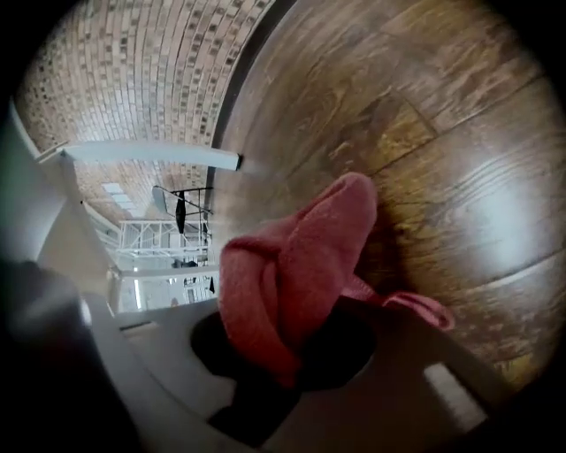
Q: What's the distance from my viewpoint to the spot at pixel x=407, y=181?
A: Depth: 2.9 inches.
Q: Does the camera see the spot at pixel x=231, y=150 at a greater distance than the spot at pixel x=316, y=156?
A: yes
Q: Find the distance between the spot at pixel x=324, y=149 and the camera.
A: The spot at pixel x=324, y=149 sits about 5.5 inches away.
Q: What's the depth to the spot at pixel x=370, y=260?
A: 3.8 inches.
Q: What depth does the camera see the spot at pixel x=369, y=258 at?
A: Somewhere near 3.8 inches.
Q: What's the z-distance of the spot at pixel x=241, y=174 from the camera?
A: The spot at pixel x=241, y=174 sits about 16.3 inches away.
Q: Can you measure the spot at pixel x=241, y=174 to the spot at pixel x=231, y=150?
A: Around 13.7 inches, point to point.
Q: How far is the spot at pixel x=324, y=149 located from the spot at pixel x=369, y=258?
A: It's about 4.9 inches.
